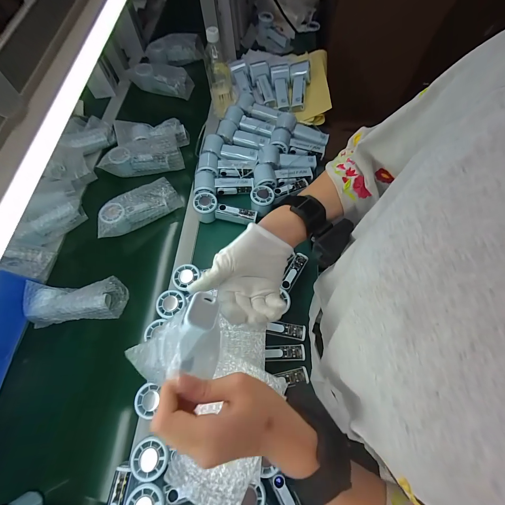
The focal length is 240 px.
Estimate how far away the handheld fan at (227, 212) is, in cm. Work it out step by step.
Endpoints: (193, 197), (255, 222)
Physical size ~ 16.4 cm
Apparent size = sqrt((255 - 193)**2 + (222 - 197)**2) = 67 px
Depth = focal length * physical size / apparent size = 240 * 16.4 / 67 = 58.7 cm
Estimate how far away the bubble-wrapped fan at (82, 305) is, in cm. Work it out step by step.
Endpoints: (22, 305), (128, 299)
Physical size ~ 22.8 cm
Apparent size = sqrt((128 - 22)**2 + (305 - 299)**2) = 106 px
Depth = focal length * physical size / apparent size = 240 * 22.8 / 106 = 51.6 cm
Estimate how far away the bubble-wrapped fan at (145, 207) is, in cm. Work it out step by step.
Endpoints: (97, 233), (180, 196)
Physical size ~ 22.5 cm
Apparent size = sqrt((180 - 97)**2 + (233 - 196)**2) = 91 px
Depth = focal length * physical size / apparent size = 240 * 22.5 / 91 = 59.3 cm
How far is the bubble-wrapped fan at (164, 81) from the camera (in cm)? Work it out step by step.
Endpoints: (126, 71), (194, 85)
Physical size ~ 23.4 cm
Apparent size = sqrt((194 - 126)**2 + (85 - 71)**2) = 69 px
Depth = focal length * physical size / apparent size = 240 * 23.4 / 69 = 81.4 cm
